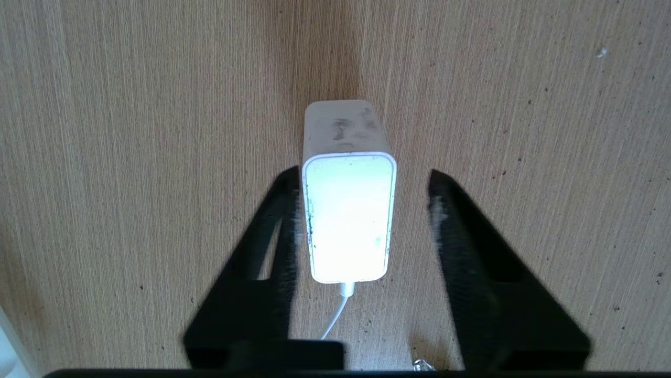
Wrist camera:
Is the point at 418,223 more distant from the camera than 0.09 m?
[1] No
[2] Yes
[2] Yes
What's the straight distance from the point at 167,169 over to the point at 418,223?
[1] 0.06 m
[2] 0.30 m
[3] 0.03 m
[4] 0.14 m
[4] 0.14 m
How far is the point at 640,129 from me, looking through this camera?
[1] 0.12 m
[2] 0.17 m
[2] 0.17 m
Estimate the distance between the camera and the point at 167,169.
[1] 0.06 m
[2] 0.18 m
[3] 0.10 m
[4] 0.34 m
[2] 0.18 m
I want to know how far the point at 644,151 is from the point at 637,208.
[1] 0.07 m
[2] 0.03 m
[3] 0.01 m
[4] 0.15 m
[2] 0.03 m
